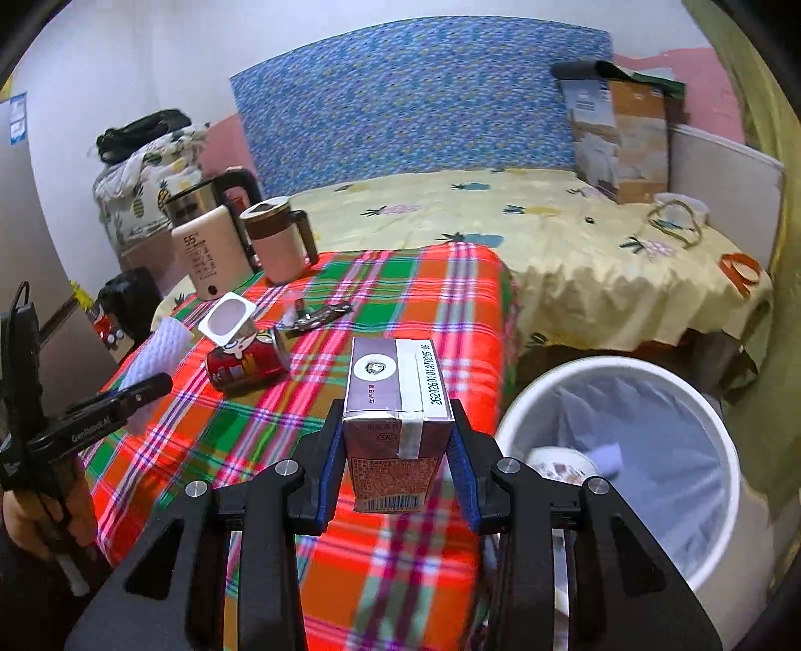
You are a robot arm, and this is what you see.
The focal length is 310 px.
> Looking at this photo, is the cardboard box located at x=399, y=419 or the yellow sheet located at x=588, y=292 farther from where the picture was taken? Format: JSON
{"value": "yellow sheet"}
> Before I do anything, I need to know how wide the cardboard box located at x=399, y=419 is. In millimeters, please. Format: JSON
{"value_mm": 36}
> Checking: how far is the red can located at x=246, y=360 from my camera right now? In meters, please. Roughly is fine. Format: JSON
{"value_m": 0.29}
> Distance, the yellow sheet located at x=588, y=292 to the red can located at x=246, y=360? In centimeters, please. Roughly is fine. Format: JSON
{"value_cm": 60}
